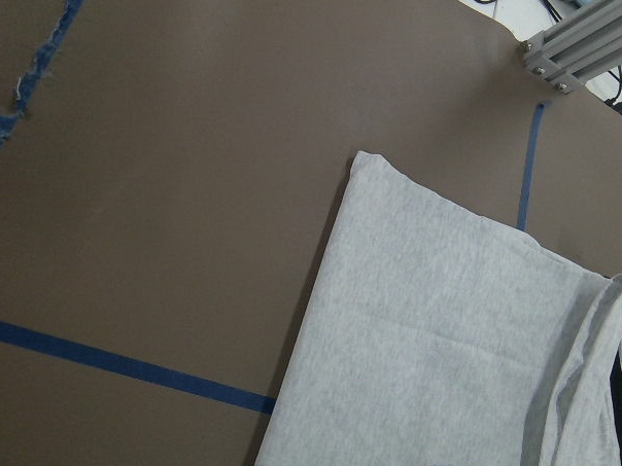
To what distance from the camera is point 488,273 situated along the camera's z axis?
0.410 meters

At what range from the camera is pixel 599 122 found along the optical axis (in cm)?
52.2

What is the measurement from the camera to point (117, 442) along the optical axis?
0.270 meters

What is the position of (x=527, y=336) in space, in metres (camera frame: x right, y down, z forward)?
(0.189, 0.091, 0.415)

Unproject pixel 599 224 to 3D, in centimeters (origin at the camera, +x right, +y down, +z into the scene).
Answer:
(29.6, -0.8, 48.8)

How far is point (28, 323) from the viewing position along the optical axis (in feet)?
0.866

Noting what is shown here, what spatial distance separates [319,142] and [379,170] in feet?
0.176

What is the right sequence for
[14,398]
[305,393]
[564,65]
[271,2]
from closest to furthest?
1. [14,398]
2. [305,393]
3. [271,2]
4. [564,65]

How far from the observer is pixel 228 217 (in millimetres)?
323

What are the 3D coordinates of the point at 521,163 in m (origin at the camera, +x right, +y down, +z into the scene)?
(0.201, -0.067, 0.456)

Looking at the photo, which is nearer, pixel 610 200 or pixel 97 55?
pixel 97 55

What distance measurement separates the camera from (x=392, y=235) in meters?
0.377

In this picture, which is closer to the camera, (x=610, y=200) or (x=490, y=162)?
(x=490, y=162)

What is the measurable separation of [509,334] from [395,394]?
12.4 cm

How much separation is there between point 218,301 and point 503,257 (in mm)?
255

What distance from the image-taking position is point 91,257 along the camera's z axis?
284 millimetres

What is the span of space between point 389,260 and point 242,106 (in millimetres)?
160

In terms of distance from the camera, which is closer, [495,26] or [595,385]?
[595,385]

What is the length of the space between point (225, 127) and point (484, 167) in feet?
0.786

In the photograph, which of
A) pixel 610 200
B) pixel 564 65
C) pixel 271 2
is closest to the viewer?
pixel 271 2

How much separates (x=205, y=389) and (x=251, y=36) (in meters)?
0.253

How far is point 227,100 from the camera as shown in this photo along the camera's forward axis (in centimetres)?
34.0

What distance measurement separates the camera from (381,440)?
13.29 inches
